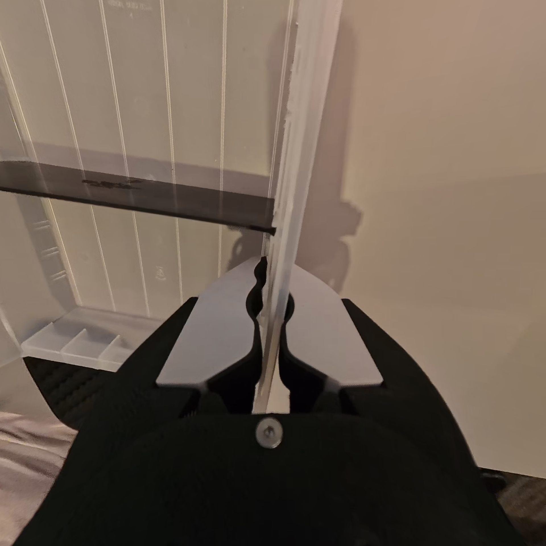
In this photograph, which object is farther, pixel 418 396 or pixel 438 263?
pixel 438 263

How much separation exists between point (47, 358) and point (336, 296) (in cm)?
23.6

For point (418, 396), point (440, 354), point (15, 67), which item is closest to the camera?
point (418, 396)

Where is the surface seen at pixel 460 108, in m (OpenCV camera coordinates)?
(0.106, -0.093, 0.130)

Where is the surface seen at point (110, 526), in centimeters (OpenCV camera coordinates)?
(-2.7, 4.3, 3.8)

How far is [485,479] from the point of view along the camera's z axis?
1.401 m

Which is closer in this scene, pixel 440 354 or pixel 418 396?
pixel 418 396

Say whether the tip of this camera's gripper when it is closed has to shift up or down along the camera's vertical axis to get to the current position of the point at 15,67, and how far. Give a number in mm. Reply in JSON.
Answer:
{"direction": "up", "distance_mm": 122}

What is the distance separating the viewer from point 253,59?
0.427ft

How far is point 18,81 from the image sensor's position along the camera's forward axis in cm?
14.7

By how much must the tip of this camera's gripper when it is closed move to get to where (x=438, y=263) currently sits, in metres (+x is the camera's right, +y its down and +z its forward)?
(0.124, -0.001, 0.026)

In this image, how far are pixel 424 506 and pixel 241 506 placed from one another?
32 millimetres

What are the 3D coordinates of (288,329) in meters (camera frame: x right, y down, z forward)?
(0.006, 0.020, 0.081)

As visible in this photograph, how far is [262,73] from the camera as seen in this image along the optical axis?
0.435 feet

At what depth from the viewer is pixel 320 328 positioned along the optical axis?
82 mm

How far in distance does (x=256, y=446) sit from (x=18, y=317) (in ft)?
0.745

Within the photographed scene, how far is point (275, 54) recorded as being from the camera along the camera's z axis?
0.420 ft

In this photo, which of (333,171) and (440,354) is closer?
(333,171)

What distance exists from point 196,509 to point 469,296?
220 mm

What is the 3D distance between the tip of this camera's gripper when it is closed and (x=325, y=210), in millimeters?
57

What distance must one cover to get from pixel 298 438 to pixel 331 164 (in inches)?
5.89

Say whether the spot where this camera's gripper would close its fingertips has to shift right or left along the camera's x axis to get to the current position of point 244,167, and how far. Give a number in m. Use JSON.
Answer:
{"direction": "left", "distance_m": 0.018}

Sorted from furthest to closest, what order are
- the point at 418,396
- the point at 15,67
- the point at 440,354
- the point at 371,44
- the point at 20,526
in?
the point at 20,526
the point at 440,354
the point at 15,67
the point at 371,44
the point at 418,396

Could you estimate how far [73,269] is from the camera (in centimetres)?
20.9

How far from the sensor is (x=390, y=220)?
0.529 ft

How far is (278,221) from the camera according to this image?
83 millimetres

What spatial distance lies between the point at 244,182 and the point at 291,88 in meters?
0.059
